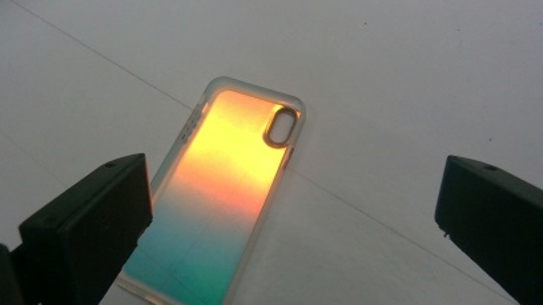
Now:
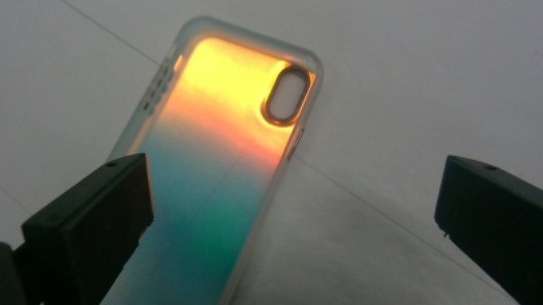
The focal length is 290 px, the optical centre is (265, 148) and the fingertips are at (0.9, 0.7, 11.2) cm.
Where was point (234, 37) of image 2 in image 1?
[244, 90]
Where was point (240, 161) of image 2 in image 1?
[248, 173]
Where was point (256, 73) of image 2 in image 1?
[259, 113]
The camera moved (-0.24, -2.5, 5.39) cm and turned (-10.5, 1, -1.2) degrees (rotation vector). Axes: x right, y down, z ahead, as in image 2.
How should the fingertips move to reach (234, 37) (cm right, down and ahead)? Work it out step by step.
Match in image 1: (244, 90)
Lens distortion: small
With the camera's turn undone = (244, 90) rotated by (10.5, -1, 1.2) degrees = (239, 31)
Shift in y = 31 − 37 = -6 px, too small to triangulate
Estimated depth ≈ 15.2 cm
Right of the camera = (x − centre x) × depth / focal length = (234 − 265) × 15.2 / 290 = -1.6 cm
Down from the camera = (y − centre y) × depth / focal length = (37 − 148) × 15.2 / 290 = -5.8 cm
Offset = (right, down, depth) − fingertips = (-1.6, -5.8, 15.2) − (0.9, 0.7, 11.2) = (-2.5, -6.5, 4.0) cm
If I closed now, would that point be between the fingertips? no
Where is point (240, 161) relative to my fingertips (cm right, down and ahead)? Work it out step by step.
Match in image 1: (248, 173)
Lens distortion: small
With the camera's turn undone = (248, 173) rotated by (10.5, -1, 1.2) degrees = (243, 119)
Shift in y = 119 − 161 = -42 px
Pixels from centre = 119 − 148 = -29 px
Depth = (focal length × move down − pixels from centre × move ahead) / shift = (290 × (-2.5) − (-29) × 5.39) / (-42) = (-725 − (-156.31)) / (-42) = -568.69 / (-42) = 13.5 cm
Right of the camera = (x − centre x) × depth / focal length = (240 − 265) × 13.5 / 290 = -1.2 cm
Down from the camera = (y − centre y) × depth / focal length = (161 − 148) × 13.5 / 290 = 0.6 cm
Offset = (right, down, depth) − fingertips = (-1.2, 0.6, 13.5) − (0.9, 0.7, 11.2) = (-2.1, -0.1, 2.3) cm
If I closed now, would that point be between the fingertips? no
